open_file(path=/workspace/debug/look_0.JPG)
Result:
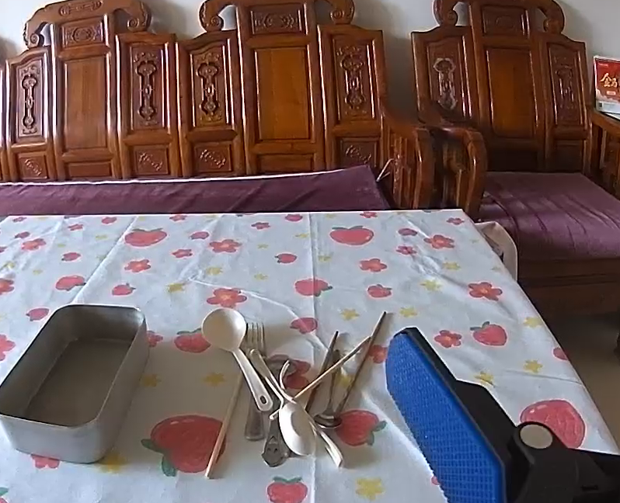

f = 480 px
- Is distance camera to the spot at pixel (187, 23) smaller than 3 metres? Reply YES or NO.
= YES
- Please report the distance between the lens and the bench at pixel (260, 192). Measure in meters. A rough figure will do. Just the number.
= 1.4
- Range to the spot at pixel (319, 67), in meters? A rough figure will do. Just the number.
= 1.5
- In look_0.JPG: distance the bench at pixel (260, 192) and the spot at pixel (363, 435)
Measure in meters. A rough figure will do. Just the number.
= 1.0
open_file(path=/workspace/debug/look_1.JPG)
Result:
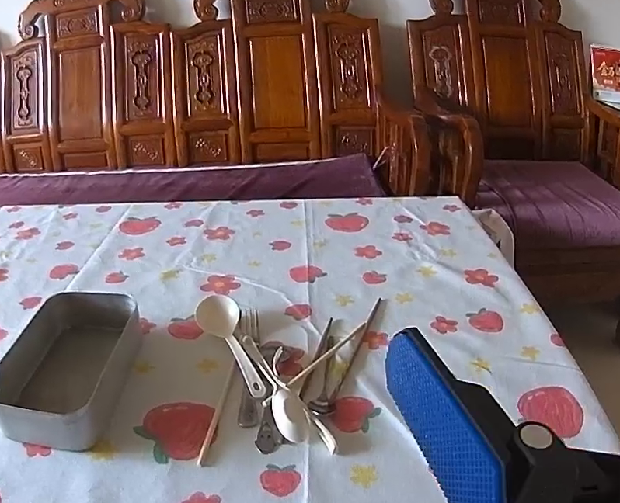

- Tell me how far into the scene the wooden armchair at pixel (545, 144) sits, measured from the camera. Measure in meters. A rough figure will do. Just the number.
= 1.5
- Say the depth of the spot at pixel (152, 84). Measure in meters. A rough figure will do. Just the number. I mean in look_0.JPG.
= 1.5
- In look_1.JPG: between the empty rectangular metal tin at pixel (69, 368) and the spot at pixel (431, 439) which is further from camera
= empty rectangular metal tin at pixel (69, 368)
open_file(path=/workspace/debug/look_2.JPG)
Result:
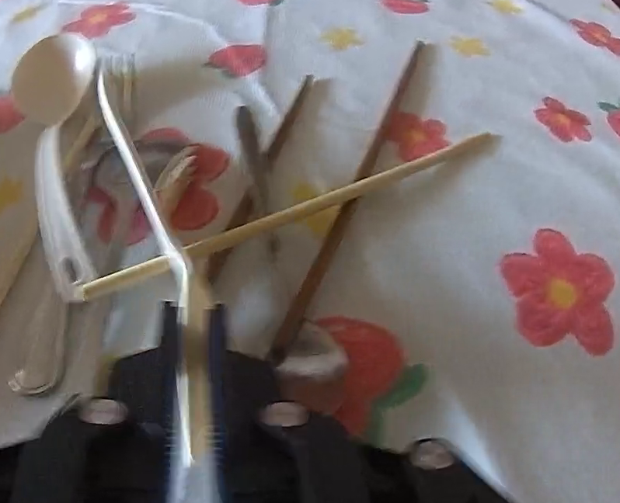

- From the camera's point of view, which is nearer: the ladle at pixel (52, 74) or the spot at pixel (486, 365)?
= spot at pixel (486, 365)
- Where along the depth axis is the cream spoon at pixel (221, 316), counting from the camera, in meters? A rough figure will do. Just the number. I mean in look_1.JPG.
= 0.6
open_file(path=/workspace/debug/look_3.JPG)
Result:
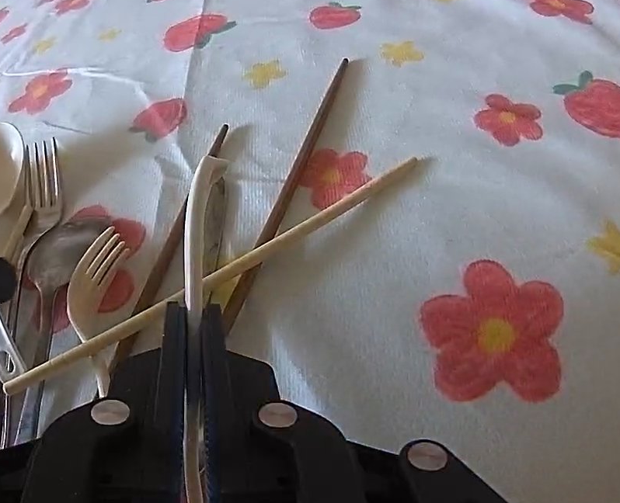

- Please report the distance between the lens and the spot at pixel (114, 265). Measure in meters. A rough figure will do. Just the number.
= 0.2
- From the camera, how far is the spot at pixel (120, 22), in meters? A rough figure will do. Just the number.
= 0.3
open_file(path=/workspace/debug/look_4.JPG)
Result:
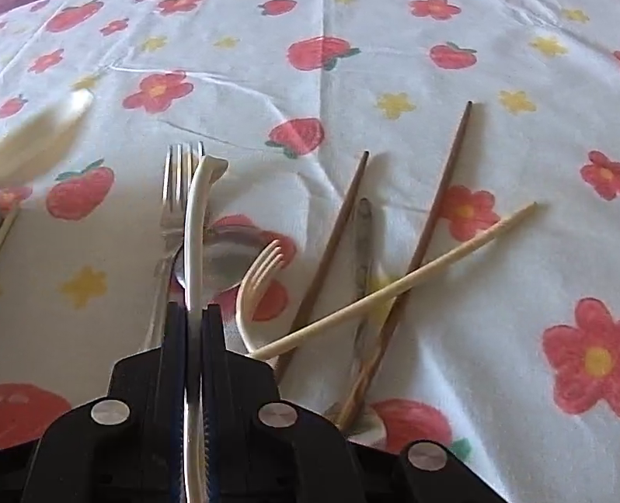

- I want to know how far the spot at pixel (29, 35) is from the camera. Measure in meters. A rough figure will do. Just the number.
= 0.5
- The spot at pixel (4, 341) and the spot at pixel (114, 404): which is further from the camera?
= spot at pixel (4, 341)
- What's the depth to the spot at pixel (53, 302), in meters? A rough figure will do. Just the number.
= 0.2
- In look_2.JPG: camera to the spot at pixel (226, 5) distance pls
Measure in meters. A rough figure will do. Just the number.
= 0.3
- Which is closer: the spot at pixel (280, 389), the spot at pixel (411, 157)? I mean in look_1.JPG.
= spot at pixel (280, 389)
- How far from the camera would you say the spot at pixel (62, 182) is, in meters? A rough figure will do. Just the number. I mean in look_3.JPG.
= 0.2
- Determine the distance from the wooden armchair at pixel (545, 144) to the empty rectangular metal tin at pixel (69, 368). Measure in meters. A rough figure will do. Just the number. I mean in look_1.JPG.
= 1.6
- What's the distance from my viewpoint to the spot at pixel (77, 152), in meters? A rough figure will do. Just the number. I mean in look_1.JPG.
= 1.5
